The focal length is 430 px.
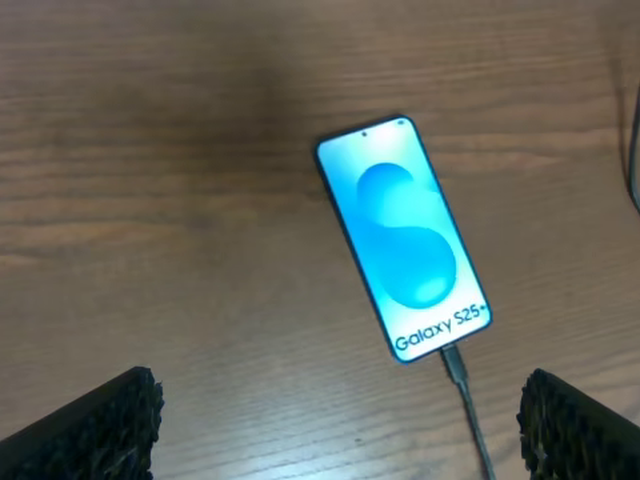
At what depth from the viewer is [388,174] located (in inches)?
11.53

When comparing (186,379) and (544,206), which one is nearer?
(186,379)

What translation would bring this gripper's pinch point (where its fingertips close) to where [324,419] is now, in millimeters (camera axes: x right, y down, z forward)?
(-1, 77, 173)

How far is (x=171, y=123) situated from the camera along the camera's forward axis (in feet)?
0.935

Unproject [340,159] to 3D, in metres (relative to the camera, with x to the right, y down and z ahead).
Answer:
(0.014, -0.054, 0.290)

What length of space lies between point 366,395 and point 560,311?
0.156 metres

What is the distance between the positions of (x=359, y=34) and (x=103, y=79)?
0.178 metres

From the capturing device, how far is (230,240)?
0.278 meters

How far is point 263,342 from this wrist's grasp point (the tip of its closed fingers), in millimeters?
182

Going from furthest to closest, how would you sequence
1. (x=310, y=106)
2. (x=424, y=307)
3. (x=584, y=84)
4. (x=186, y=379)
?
(x=584, y=84)
(x=310, y=106)
(x=424, y=307)
(x=186, y=379)

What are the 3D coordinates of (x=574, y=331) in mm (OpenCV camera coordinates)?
(185, 67, 303)

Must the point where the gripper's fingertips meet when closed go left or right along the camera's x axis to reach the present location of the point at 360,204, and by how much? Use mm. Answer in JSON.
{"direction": "right", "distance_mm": 23}

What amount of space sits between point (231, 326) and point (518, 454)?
0.684 ft

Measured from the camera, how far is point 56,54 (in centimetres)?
28.1

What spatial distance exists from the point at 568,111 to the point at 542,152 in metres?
0.047

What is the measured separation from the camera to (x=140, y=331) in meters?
0.261

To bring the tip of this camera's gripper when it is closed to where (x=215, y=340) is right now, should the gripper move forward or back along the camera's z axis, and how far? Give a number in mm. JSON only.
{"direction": "forward", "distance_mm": 172}

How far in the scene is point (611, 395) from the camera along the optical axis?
11.79 inches

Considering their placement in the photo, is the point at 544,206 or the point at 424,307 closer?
the point at 424,307

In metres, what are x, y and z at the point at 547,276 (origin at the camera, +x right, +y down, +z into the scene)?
(0.167, 0.027, 0.308)

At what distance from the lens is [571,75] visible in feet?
1.120

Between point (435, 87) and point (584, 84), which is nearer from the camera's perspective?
point (435, 87)

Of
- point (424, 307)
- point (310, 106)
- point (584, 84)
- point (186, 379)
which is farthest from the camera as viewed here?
point (584, 84)

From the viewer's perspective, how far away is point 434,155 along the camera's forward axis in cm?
31.0

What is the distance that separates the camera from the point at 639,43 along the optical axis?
359 millimetres

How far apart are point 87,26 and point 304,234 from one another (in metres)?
0.195

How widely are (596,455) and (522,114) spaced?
1.031 ft
